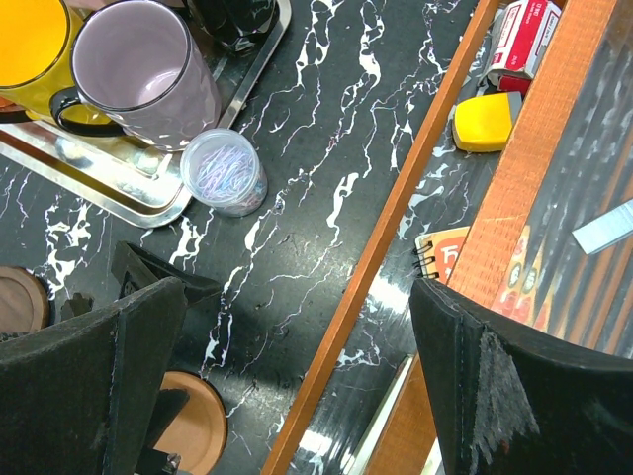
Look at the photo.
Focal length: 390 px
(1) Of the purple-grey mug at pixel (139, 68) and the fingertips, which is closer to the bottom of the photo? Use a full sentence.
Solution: The fingertips are nearer the bottom of the photo than the purple-grey mug at pixel (139, 68).
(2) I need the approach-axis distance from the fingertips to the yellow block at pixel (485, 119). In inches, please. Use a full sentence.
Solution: Measured along the approach axis, the fingertips are short of the yellow block at pixel (485, 119) by 7.5 in.
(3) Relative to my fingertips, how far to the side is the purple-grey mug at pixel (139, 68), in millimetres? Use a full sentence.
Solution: Lining my fingers up with the purple-grey mug at pixel (139, 68) takes a sideways move of 141 mm to the left.
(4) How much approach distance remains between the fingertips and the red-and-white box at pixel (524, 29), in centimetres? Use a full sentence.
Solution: The forward offset of the red-and-white box at pixel (524, 29) from the gripper's fingertips along the gripper's axis is 24.1 cm.
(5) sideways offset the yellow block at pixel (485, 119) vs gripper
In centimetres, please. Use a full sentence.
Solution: With respect to the gripper tips, the lateral displacement of the yellow block at pixel (485, 119) is 14.7 cm to the right.
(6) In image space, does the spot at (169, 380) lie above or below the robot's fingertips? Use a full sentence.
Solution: The spot at (169, 380) appears below the robot's fingertips in the picture.
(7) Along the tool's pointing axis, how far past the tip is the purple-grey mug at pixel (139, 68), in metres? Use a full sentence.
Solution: The approach depth from the fingertips to the purple-grey mug at pixel (139, 68) is about 0.248 m.
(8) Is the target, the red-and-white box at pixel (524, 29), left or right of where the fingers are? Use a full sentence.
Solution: Relative to my fingers, the red-and-white box at pixel (524, 29) is on my right.
